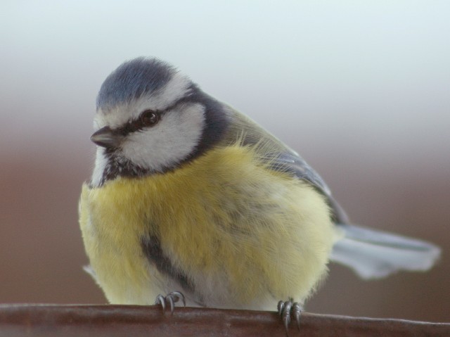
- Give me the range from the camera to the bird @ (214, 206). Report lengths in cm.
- 21.3 cm
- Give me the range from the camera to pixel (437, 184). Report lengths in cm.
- 30.4 cm
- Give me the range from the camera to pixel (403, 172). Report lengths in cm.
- 31.3 cm
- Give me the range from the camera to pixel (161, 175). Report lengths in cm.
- 21.9 cm
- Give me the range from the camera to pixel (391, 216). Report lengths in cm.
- 30.3 cm
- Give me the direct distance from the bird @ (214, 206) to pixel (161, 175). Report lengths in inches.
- 0.6 in
